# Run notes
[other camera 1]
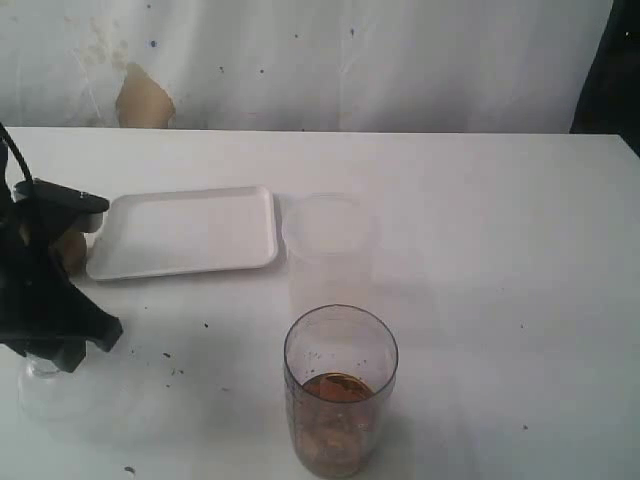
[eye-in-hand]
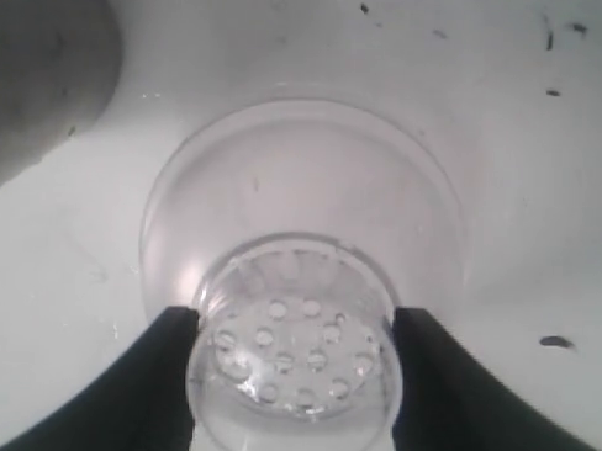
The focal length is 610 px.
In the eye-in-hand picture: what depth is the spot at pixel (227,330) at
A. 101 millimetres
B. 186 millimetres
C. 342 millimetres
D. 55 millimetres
A. 101 millimetres
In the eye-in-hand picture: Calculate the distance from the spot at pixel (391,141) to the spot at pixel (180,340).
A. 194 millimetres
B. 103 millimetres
B. 103 millimetres
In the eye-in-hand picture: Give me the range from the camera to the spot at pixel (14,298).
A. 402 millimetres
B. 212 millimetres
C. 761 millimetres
B. 212 millimetres
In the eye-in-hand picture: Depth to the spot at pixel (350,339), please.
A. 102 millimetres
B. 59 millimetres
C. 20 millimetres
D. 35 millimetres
A. 102 millimetres
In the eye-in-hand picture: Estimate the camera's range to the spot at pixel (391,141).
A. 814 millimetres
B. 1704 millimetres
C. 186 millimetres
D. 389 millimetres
C. 186 millimetres
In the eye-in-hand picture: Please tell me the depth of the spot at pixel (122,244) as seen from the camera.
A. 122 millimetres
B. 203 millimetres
B. 203 millimetres
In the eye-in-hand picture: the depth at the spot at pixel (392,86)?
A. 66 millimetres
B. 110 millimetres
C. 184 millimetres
C. 184 millimetres
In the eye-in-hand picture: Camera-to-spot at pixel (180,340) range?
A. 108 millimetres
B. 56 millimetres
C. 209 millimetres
A. 108 millimetres
